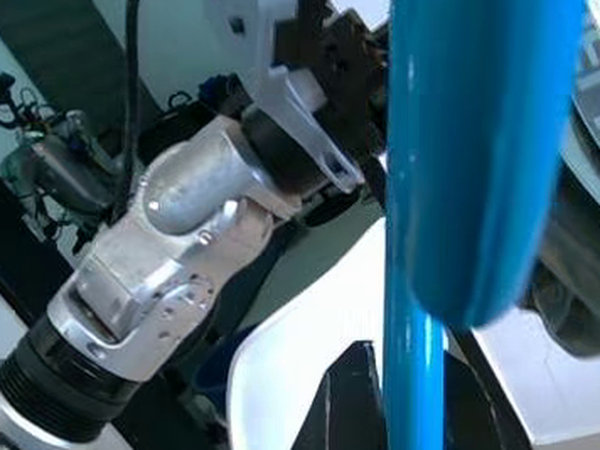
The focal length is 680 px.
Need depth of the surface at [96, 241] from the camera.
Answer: 30.3 centimeters
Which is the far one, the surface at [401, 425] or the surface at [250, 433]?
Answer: the surface at [250, 433]
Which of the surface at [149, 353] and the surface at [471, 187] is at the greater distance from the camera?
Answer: the surface at [149, 353]
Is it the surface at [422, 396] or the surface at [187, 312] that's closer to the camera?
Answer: the surface at [422, 396]
